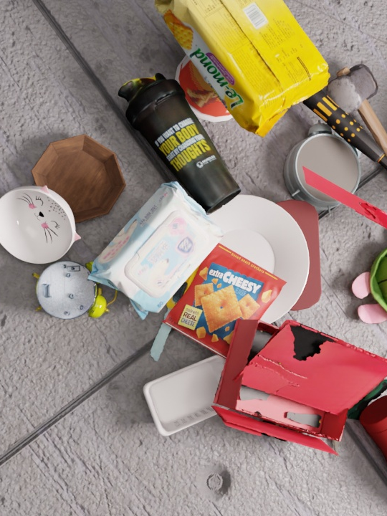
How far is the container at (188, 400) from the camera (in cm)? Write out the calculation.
Edges: (143, 394), (224, 361)
Real size across the view ≈ 13.0 cm
Apparent size = √((224 − 143)² + (394 − 361)²) = 87 px
Focal length ≈ 660 px
Distance from the camera = focal length × real size ÷ apparent size = 660 × 13.0 ÷ 87 = 98.6 cm
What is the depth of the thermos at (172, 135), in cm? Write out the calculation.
Edges: (138, 78), (216, 210)
Real size across the view ≈ 22.9 cm
Apparent size = √((216 − 138)² + (210 − 78)²) = 153 px
Distance from the camera = focal length × real size ÷ apparent size = 660 × 22.9 ÷ 153 = 98.8 cm
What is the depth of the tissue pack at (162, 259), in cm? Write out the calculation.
Edges: (178, 183), (92, 281)
Real size across the view ≈ 18.6 cm
Apparent size = √((178 − 92)² + (281 − 183)²) = 130 px
Distance from the camera = focal length × real size ÷ apparent size = 660 × 18.6 ÷ 130 = 94.4 cm
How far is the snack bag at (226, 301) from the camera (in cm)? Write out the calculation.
Edges: (227, 247), (155, 360)
Real size across the view ≈ 19.8 cm
Apparent size = √((227 − 155)² + (360 − 247)²) = 134 px
Distance from the camera = focal length × real size ÷ apparent size = 660 × 19.8 ÷ 134 = 97.5 cm
